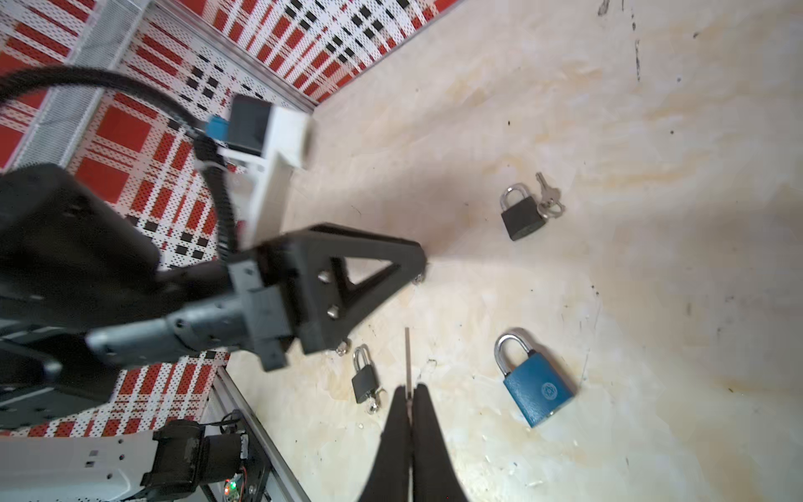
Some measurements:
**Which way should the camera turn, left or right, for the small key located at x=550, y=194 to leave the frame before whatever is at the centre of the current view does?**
left

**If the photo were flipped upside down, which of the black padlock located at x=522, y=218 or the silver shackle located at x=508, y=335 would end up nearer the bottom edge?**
the black padlock

